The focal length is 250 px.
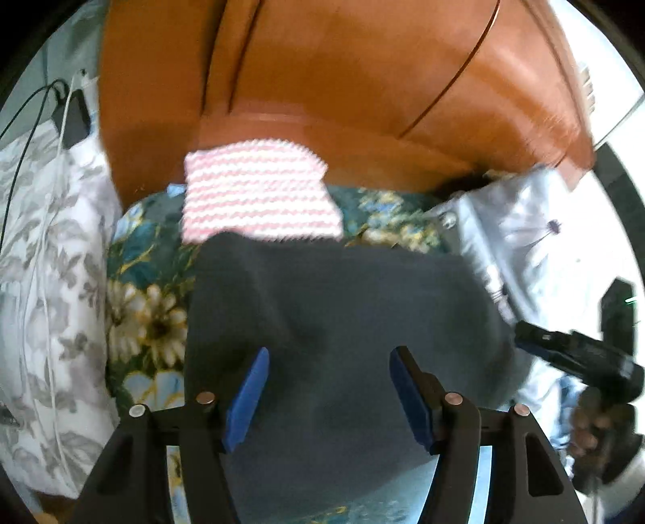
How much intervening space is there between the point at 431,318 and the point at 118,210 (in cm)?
39.5

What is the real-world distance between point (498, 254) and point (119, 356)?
0.609 m

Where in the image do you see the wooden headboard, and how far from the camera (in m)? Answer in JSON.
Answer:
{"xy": [342, 72], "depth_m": 0.209}

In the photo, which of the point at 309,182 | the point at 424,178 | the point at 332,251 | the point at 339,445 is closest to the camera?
the point at 339,445

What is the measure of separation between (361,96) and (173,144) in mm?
240

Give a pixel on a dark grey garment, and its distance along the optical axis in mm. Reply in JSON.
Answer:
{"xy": [342, 306], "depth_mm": 186}

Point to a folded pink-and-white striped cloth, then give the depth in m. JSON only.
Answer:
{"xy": [258, 201], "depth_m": 0.292}

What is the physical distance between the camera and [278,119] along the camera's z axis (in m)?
0.257

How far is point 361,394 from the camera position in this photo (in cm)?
16.3

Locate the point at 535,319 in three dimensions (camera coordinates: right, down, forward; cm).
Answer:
(42.0, 8.1, 35.4)

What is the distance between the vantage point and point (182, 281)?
0.236 meters

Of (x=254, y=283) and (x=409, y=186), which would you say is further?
(x=409, y=186)

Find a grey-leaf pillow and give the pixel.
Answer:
[48,282]

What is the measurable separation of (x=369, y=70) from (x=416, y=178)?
28.5 centimetres

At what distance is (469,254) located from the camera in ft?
1.379

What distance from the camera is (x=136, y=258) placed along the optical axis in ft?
0.715

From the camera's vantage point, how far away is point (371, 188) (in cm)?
45.6

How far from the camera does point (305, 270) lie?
0.620 ft

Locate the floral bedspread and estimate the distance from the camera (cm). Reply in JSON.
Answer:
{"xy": [149, 322], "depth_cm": 20.5}

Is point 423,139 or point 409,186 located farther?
point 409,186

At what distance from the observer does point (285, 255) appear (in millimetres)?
190

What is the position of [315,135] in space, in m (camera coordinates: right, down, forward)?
(-0.012, -0.199, 0.302)
